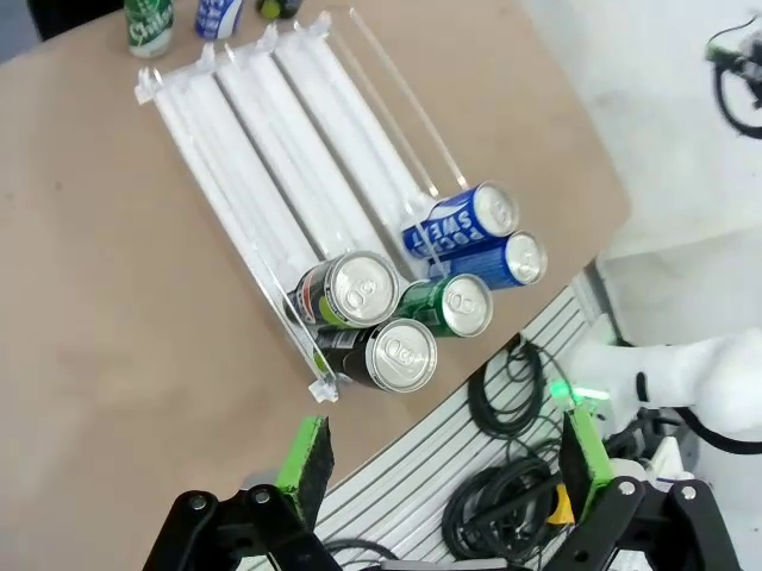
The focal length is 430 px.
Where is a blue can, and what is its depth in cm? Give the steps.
Location: (514, 261)
Edge pixels: (480, 243), (495, 288)
Size in the image = √((495 - 480)² + (288 - 243)²) = 47 px
True size ≈ 4.4 cm
Depth = focal length × true size / size in the image = 430 × 4.4 / 47 = 40.3 cm
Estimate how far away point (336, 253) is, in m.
0.44
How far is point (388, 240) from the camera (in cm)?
47.4
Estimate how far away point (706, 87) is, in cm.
106.8
